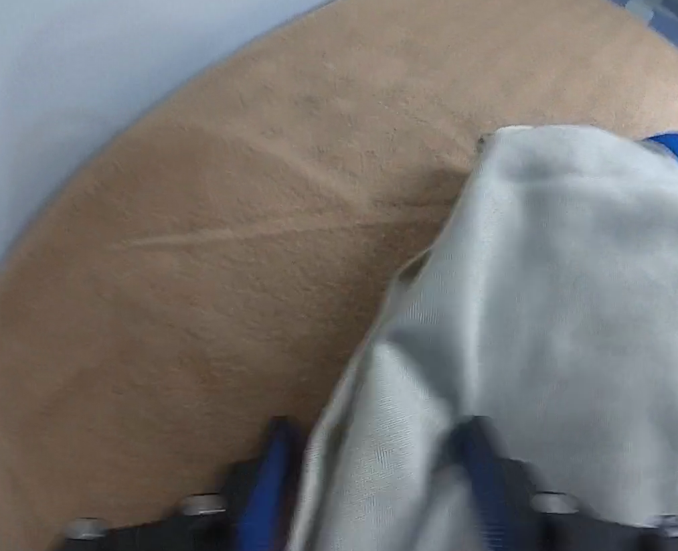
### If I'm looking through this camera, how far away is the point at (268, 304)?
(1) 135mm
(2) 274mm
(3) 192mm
(1) 135mm

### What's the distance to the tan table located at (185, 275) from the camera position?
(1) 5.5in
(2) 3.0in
(1) 5.5in

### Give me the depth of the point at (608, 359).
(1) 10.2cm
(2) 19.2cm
(1) 10.2cm

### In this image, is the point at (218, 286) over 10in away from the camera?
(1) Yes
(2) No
(2) No

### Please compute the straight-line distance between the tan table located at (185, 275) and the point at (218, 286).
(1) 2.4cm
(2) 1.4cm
(2) 1.4cm

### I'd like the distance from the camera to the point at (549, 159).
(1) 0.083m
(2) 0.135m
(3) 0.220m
(2) 0.135m

